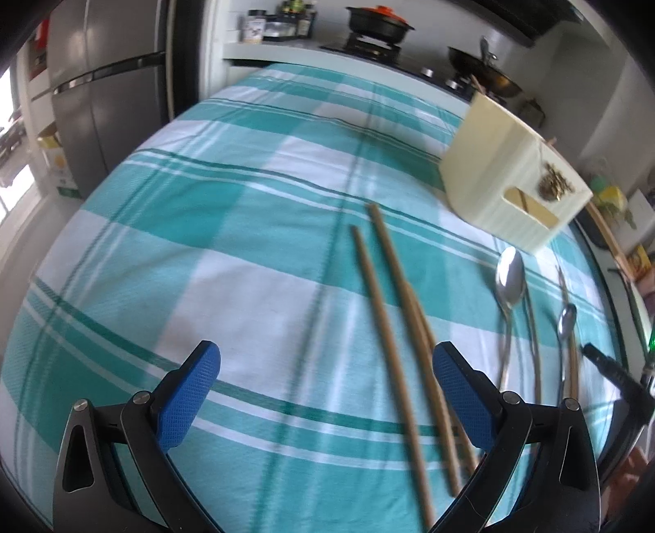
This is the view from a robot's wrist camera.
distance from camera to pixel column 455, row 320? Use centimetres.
About 16.6 centimetres.

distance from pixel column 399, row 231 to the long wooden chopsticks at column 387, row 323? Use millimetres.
About 88 millimetres.

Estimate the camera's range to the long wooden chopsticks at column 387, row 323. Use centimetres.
About 15.0 centimetres.

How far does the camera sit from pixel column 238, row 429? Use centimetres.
About 10.1 centimetres.

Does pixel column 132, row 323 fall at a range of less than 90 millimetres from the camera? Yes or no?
No.

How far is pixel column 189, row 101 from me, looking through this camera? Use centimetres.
About 52.0 centimetres.

